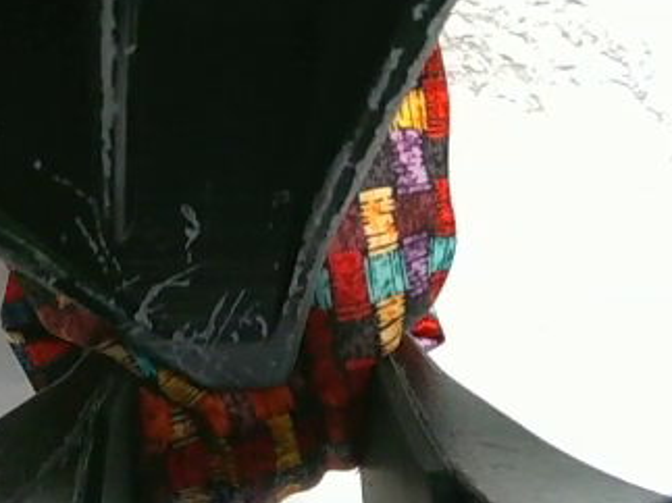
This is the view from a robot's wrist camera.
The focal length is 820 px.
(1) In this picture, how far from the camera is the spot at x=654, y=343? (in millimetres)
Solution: ~189 millimetres
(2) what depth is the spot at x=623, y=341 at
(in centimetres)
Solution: ~18.7 centimetres
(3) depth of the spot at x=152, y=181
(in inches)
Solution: ~3.3 inches
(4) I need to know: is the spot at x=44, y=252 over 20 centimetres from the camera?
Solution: no
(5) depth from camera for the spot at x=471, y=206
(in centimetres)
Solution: ~17.0 centimetres
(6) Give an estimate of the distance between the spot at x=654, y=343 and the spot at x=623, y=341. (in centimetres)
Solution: ~0.8 centimetres
